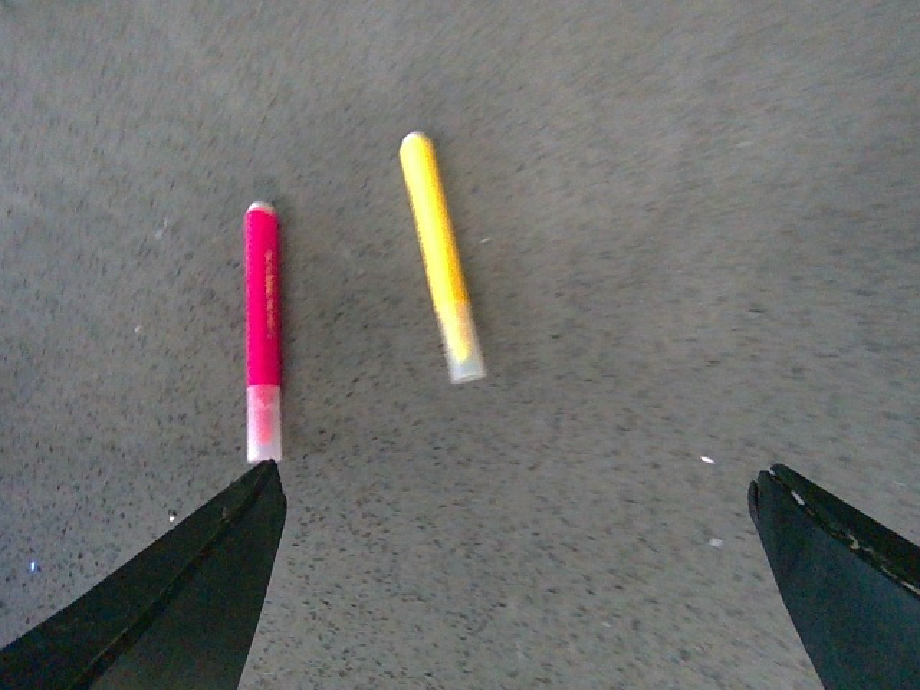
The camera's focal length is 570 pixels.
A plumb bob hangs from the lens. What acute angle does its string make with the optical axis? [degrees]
20°
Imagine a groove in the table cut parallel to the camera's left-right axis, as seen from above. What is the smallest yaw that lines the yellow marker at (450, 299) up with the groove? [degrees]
78°
